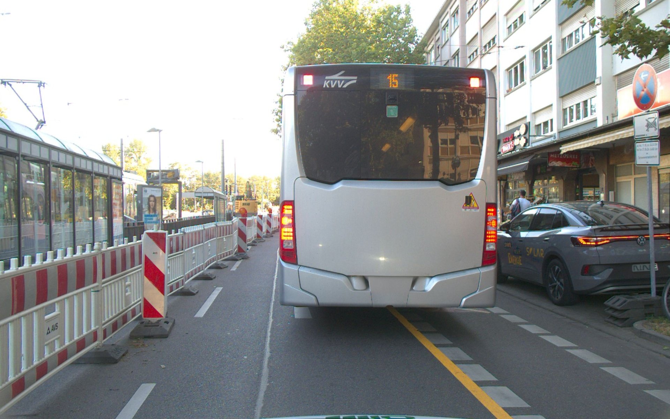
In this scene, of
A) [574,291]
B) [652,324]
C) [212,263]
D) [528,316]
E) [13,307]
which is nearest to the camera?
[13,307]

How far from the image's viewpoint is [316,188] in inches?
245

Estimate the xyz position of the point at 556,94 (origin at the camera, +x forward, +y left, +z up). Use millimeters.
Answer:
(22965, -8820, 4339)

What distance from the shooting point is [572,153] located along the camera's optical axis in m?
20.6

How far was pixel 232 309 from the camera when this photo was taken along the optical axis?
843 cm

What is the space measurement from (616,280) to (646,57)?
3.05 m

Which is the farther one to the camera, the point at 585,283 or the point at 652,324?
the point at 585,283

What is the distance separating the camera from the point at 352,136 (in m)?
6.24

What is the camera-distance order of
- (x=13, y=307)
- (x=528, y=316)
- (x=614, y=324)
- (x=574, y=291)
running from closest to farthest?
(x=13, y=307), (x=614, y=324), (x=528, y=316), (x=574, y=291)

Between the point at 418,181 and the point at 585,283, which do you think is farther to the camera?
the point at 585,283

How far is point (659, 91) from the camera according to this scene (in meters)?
7.26

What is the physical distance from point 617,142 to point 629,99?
3.84 m

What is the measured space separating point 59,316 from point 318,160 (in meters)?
2.98

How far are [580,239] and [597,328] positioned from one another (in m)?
1.51

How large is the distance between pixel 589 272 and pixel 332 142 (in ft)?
15.3

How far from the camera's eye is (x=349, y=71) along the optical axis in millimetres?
6302

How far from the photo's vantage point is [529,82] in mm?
26542

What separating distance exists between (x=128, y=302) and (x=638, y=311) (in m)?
6.49

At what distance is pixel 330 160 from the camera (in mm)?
6283

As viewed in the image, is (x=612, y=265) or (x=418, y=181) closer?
(x=418, y=181)

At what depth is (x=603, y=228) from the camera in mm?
8366

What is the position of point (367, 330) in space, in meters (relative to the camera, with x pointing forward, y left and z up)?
(6.40, -0.31, -1.35)

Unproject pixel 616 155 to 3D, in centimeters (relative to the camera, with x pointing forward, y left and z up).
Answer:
(1922, -940, 165)
